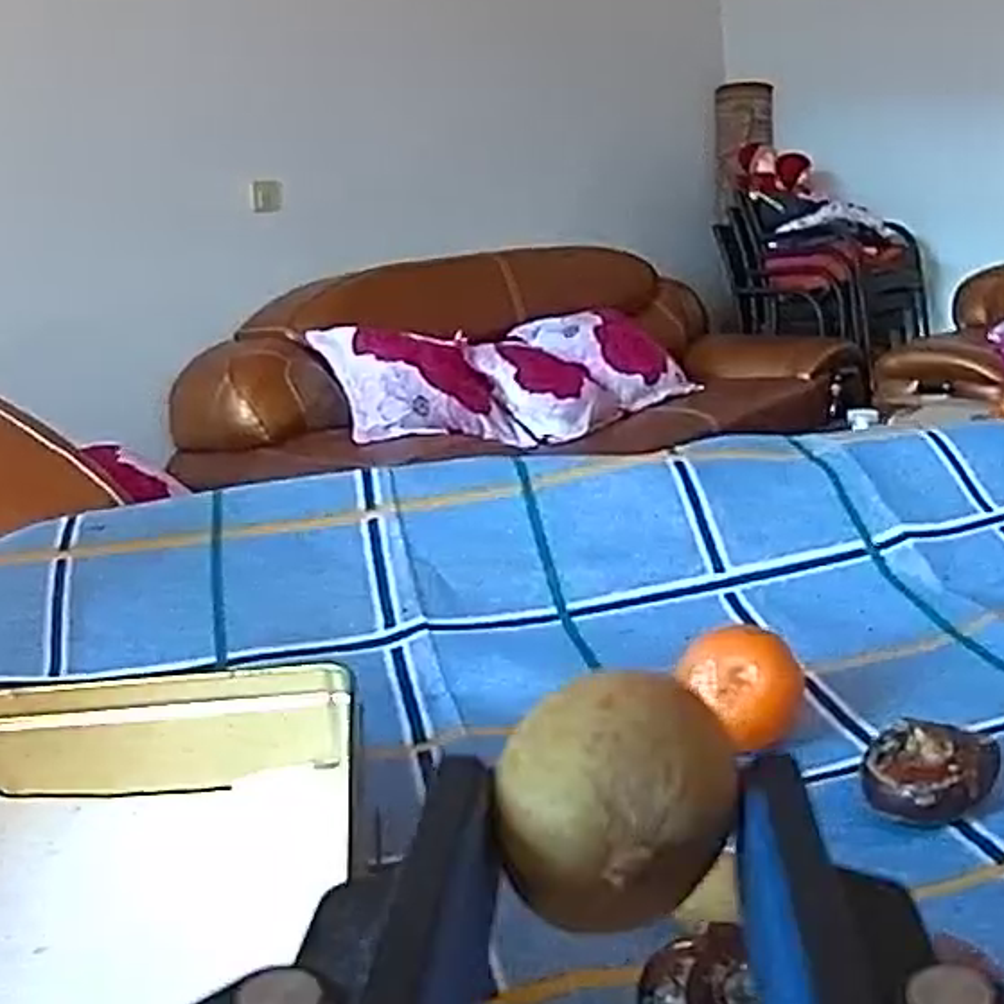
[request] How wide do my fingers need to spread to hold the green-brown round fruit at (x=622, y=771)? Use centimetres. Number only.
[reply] 2.5
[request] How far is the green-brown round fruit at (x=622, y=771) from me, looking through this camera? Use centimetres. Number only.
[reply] 10.8
